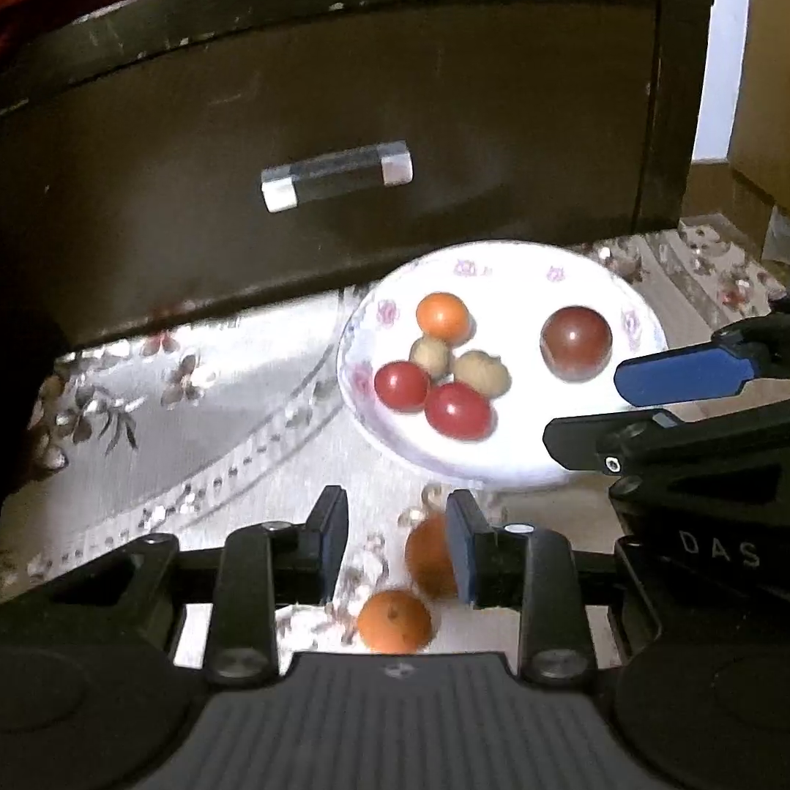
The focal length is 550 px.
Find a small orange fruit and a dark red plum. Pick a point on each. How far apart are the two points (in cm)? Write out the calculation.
Small orange fruit: pixel (442, 314), depth ≈ 30.7 cm
Dark red plum: pixel (576, 334), depth ≈ 27.1 cm
Difference across the image ≈ 6.8 cm
Depth difference = 30.7 - 27.1 = 3.6 cm
Total distance = sqrt(difference across the image^2 + depth difference^2) = sqrt(6.8^2 + 3.6^2) = 7.7 cm
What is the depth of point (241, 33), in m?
0.240
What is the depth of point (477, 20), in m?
0.260
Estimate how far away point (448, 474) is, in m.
0.241
